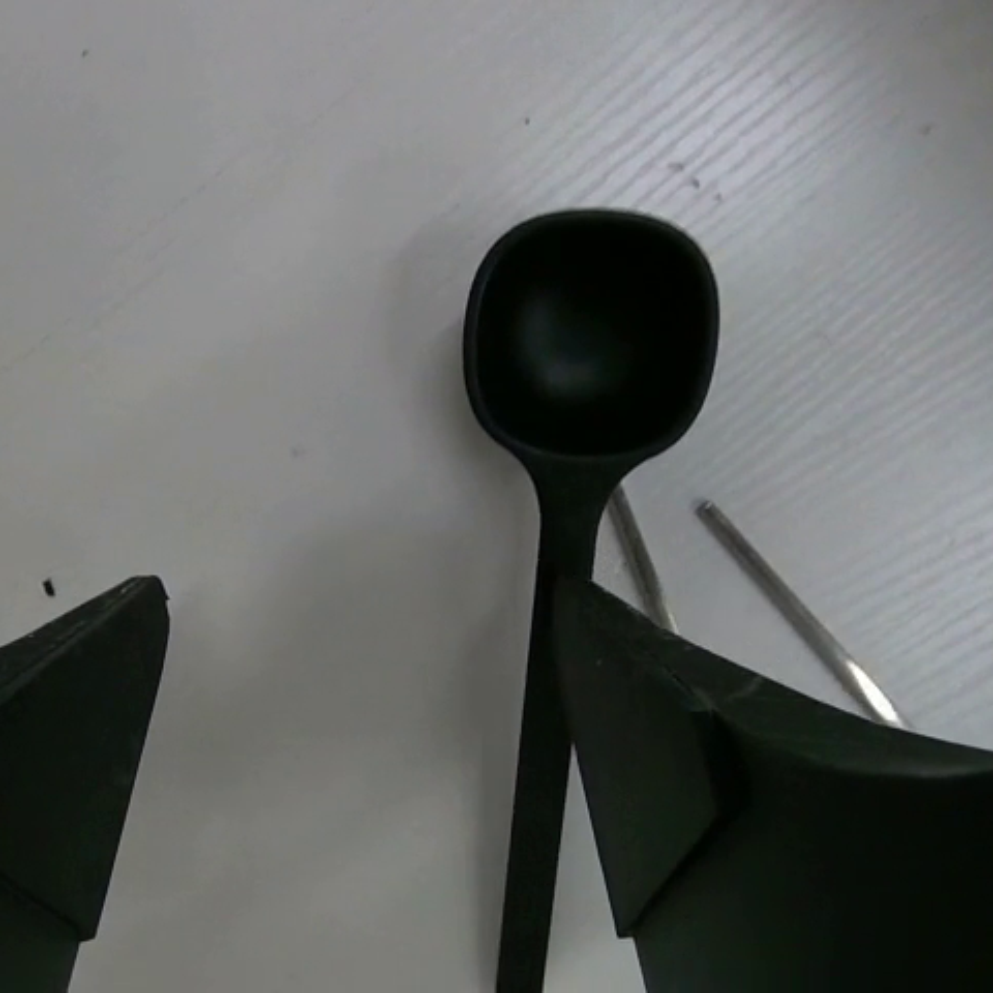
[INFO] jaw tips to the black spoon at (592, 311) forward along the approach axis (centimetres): 4.6
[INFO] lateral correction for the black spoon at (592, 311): right
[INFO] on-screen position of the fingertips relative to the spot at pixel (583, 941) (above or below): above
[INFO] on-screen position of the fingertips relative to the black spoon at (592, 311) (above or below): below
